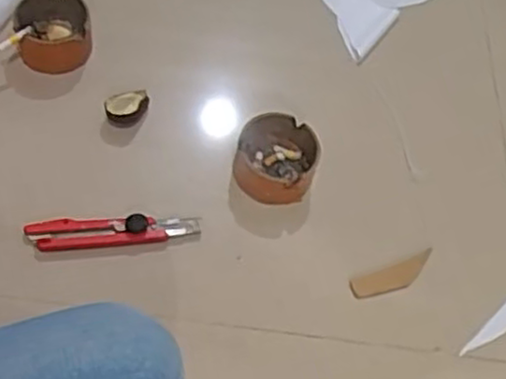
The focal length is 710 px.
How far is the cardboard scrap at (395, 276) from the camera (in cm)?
68.6
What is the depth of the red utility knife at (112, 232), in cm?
67.7
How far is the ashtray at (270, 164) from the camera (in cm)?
72.0
